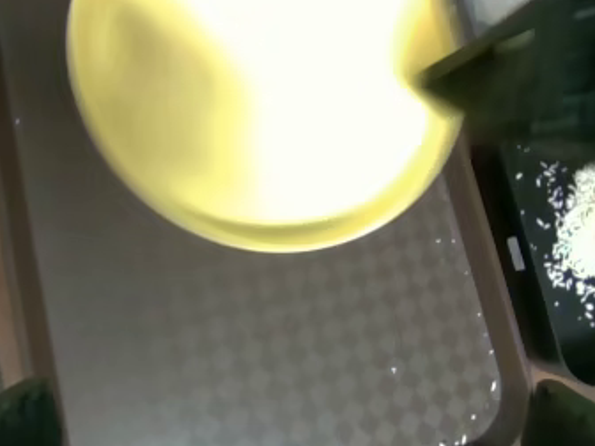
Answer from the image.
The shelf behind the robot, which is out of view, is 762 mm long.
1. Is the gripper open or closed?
It appears to be open
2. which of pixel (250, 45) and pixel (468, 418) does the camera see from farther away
Pixel (468, 418)
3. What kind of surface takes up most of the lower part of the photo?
A dark grey tray with a checkered texture
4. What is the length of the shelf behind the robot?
The shelf behind the robot is 762 mm long.
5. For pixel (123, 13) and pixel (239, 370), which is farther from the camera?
Pixel (239, 370)
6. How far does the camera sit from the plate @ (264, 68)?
289 mm
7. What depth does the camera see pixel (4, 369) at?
301 mm
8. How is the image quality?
The photo is somewhat blurry, with an overexposed bright area near the top.
